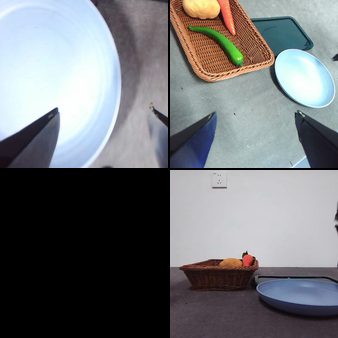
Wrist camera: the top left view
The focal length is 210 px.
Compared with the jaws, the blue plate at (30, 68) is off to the left.
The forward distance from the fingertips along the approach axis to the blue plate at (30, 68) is 10.0cm.
